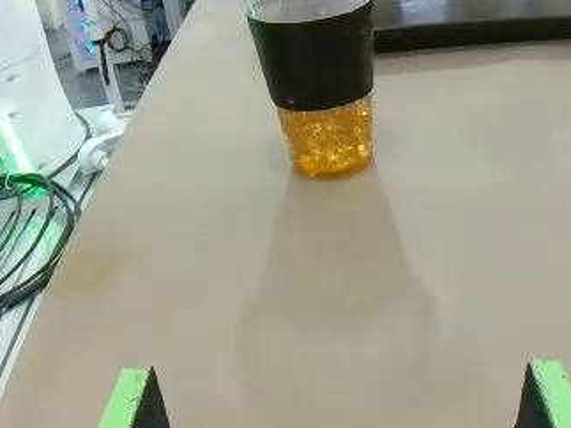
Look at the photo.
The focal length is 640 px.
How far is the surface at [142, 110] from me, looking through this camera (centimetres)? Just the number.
55.8
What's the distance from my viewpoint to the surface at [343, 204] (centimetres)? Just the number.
39.3
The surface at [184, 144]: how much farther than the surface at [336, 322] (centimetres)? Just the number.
18.1
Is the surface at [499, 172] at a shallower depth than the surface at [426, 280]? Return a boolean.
false
